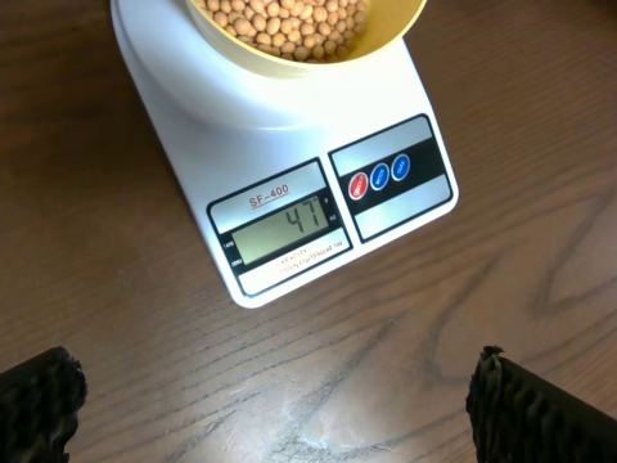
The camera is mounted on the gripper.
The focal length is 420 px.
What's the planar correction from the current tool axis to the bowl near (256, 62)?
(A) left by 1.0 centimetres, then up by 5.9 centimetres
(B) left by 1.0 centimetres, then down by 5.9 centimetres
(A)
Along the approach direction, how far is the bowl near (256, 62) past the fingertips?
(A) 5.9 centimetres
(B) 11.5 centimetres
(B)
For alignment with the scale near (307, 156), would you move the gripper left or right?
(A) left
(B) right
(B)
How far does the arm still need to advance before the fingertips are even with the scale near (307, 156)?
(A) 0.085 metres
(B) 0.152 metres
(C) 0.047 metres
(B)
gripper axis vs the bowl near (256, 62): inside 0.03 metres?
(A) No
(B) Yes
(A)
